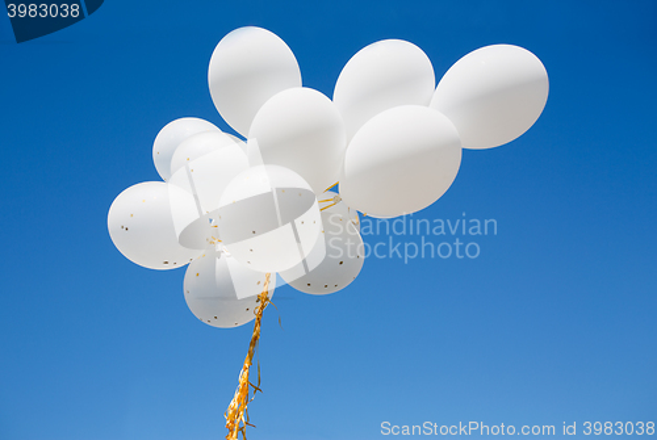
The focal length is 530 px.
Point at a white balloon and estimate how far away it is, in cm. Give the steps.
Location: (493, 95)
Edge pixels: (450, 118), (544, 67)
Size in pixels = √((544 - 450)² + (118 - 67)²) = 107 px
Actual size ≈ 26.9 cm
Depth = focal length × actual size / size in pixels = 530 × 26.9 / 107 = 133.2 cm
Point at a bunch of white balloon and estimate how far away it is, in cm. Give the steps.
Location: (309, 158)
Edge pixels: (120, 248), (538, 59)
Size in pixels = √((538 - 120)² + (248 - 59)²) = 459 px
Actual size ≈ 116.3 cm
Depth = focal length × actual size / size in pixels = 530 × 116.3 / 459 = 134.3 cm
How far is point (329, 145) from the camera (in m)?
1.300
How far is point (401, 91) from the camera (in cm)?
138.4
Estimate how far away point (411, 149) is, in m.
1.198
